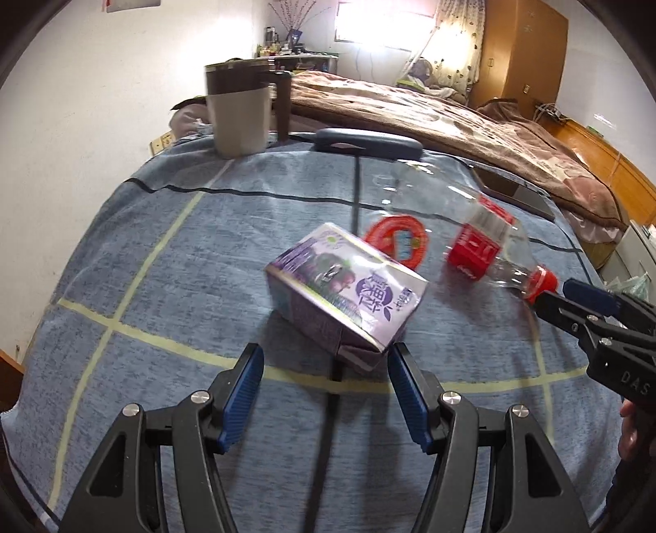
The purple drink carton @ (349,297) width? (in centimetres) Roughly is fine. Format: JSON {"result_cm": 7}
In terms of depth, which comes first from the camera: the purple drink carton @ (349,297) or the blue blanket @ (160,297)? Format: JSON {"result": "purple drink carton"}
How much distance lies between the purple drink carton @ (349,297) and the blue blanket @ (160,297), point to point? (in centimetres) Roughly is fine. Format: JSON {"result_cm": 13}
